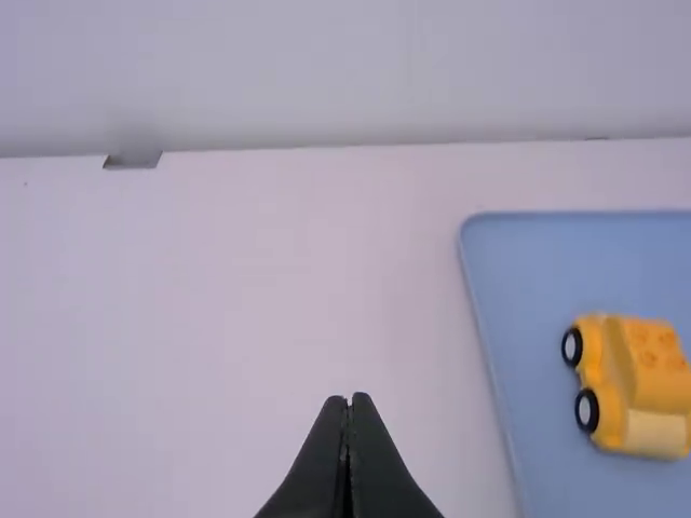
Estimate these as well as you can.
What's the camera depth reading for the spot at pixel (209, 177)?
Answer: 47.8 centimetres
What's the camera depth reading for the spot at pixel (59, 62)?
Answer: 45.5 centimetres
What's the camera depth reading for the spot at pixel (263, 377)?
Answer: 31.9 centimetres
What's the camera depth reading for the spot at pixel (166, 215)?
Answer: 43.8 centimetres
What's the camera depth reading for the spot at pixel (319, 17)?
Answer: 43.0 centimetres
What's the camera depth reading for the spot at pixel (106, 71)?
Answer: 46.4 centimetres
